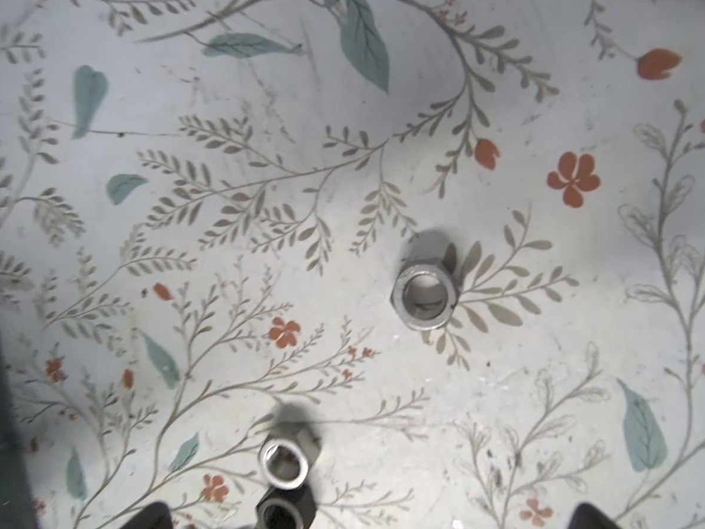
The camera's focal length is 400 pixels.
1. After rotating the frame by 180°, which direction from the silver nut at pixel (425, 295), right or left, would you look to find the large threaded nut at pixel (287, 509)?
right
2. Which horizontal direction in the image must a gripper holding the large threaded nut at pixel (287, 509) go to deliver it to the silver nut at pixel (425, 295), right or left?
right
